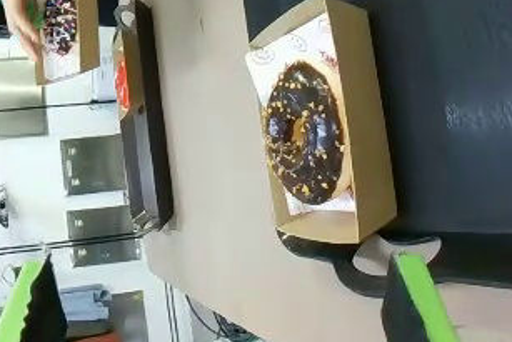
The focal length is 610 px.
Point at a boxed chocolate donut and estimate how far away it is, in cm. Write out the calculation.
Position in the image: (312, 70)
Endpoints: (300, 4), (341, 242)
Size in the image = √((341 - 300)² + (242 - 4)²) = 242 px
Actual size ≈ 14.6 cm
Depth = focal length · actual size / size in the image = 610 · 14.6 / 242 = 36.8 cm
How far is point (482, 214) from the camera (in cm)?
27.0
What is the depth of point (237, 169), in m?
0.620
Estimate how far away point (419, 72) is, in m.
0.311
